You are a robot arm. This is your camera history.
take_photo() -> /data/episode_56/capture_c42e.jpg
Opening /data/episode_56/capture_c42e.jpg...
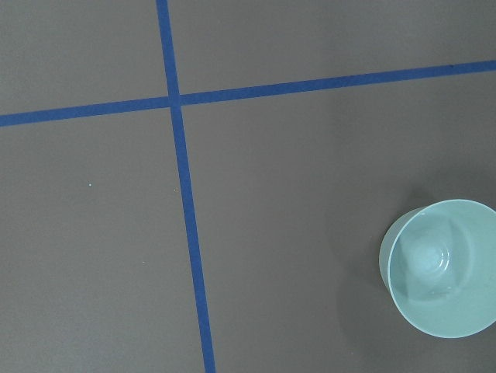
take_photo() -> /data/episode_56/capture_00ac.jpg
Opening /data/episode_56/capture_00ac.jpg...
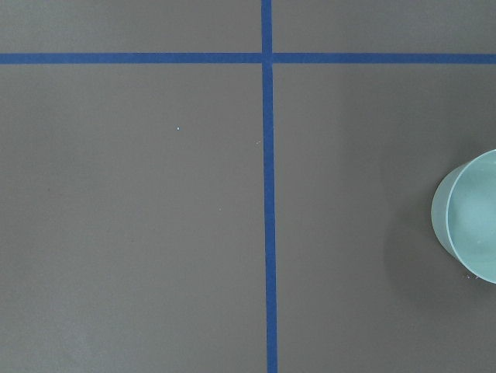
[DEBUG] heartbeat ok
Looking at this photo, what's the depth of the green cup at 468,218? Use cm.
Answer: Estimated at 35.0 centimetres.
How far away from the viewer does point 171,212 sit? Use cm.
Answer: Estimated at 34.3 centimetres.
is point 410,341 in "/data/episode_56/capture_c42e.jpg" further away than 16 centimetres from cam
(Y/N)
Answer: Y.
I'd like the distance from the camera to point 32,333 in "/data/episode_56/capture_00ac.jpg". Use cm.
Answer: Somewhere near 34.0 centimetres.
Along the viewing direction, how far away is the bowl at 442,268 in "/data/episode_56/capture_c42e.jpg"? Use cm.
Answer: Looks like 34.6 centimetres.
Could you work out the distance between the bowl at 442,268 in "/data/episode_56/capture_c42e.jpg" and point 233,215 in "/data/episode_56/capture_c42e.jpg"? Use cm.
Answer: Roughly 20.7 centimetres.
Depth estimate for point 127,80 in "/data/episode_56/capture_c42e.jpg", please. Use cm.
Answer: Approximately 32.8 centimetres.
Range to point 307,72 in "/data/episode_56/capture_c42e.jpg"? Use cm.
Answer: Depth: 33.7 centimetres.
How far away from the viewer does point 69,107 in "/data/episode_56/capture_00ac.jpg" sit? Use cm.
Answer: The camera is 33.8 centimetres from point 69,107 in "/data/episode_56/capture_00ac.jpg".
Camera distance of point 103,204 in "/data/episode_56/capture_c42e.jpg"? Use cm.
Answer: The camera is 33.2 centimetres from point 103,204 in "/data/episode_56/capture_c42e.jpg".
